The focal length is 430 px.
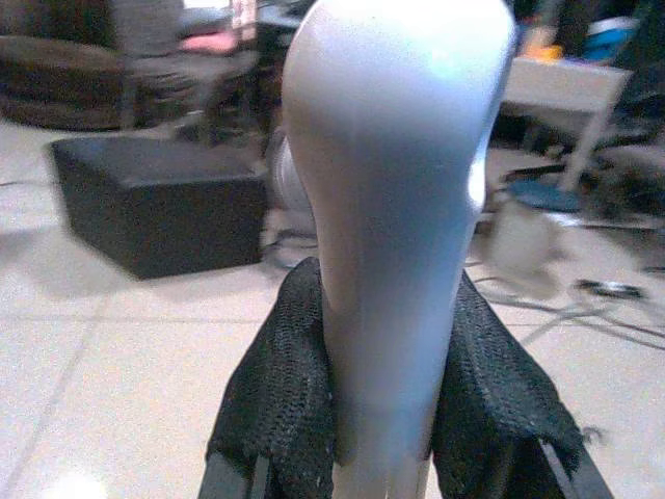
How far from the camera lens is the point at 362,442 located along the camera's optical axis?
0.067 meters

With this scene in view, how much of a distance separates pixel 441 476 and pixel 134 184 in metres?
1.024

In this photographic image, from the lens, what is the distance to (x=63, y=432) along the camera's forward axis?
2.491 ft

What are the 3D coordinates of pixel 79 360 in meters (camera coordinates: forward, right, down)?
(0.882, -0.542, 0.230)

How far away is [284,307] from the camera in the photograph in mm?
74

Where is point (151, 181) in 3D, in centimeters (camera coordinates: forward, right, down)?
(97.6, -43.2, -15.9)

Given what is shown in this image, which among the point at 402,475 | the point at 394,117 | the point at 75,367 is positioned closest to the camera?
the point at 394,117

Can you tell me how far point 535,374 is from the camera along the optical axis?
0.067 meters

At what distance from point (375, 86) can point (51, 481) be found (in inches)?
35.05

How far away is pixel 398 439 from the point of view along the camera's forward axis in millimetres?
67

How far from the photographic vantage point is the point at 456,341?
68mm

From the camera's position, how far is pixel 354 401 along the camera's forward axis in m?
0.063

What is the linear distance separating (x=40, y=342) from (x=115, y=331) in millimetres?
148

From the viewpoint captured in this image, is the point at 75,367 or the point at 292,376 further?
the point at 75,367

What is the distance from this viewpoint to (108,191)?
989mm

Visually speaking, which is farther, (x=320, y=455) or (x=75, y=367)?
(x=75, y=367)

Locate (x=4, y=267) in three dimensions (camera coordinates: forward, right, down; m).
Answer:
(1.071, -0.850, 0.044)

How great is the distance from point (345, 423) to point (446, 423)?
1.6 centimetres

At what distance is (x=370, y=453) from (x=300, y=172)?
46mm

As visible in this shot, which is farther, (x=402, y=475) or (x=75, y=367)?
(x=75, y=367)

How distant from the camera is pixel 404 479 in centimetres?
7.7

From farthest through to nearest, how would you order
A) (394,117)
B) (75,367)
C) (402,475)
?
(75,367), (402,475), (394,117)
